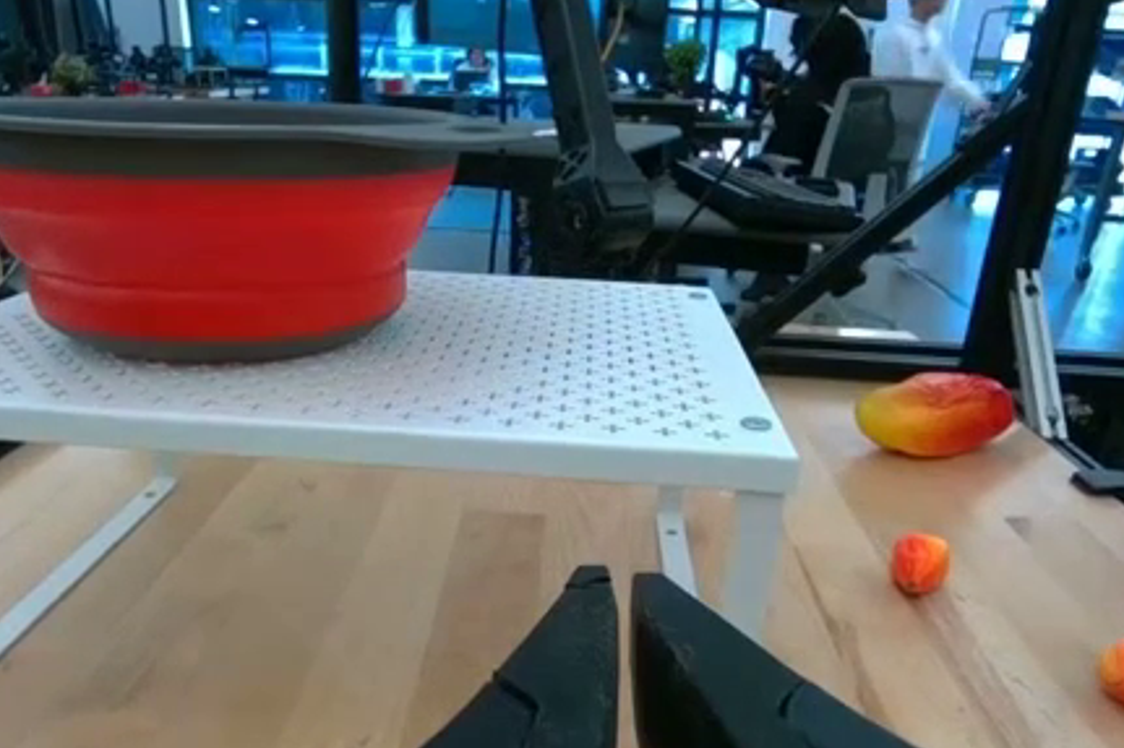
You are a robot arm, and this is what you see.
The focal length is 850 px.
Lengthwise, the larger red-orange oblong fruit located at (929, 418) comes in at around 11.1 cm.
